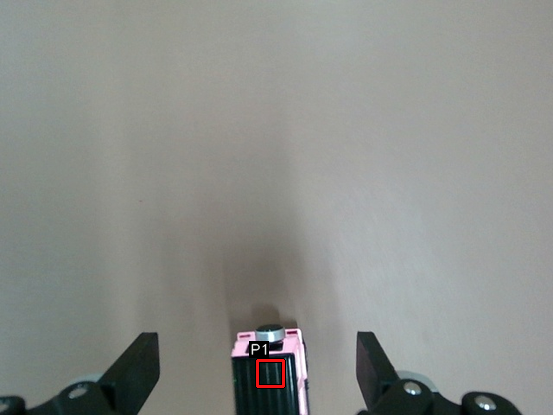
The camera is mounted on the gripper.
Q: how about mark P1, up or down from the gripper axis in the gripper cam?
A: down
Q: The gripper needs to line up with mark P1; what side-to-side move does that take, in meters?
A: right 0.005 metres
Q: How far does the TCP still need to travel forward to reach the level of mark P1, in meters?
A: 0.036 metres
